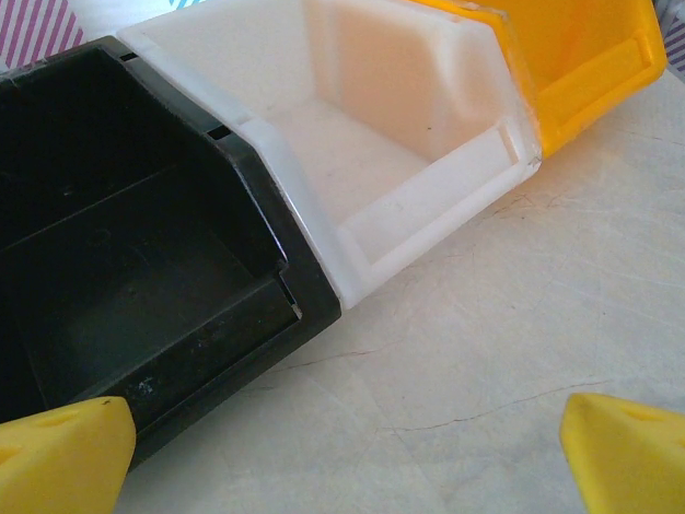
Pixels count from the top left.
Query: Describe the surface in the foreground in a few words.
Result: A pale, scratched and cracked surface.
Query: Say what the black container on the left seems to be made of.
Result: It seems to be made of plastic.
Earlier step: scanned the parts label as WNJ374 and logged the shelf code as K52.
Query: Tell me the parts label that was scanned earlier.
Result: The parts label scanned earlier was WNJ374.
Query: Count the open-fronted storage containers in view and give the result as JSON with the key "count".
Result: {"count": 3}
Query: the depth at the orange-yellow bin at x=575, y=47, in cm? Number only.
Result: 27.2
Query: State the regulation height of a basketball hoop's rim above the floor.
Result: A regulation basketball rim is 10 feet (about 3.05 metres) above the floor.
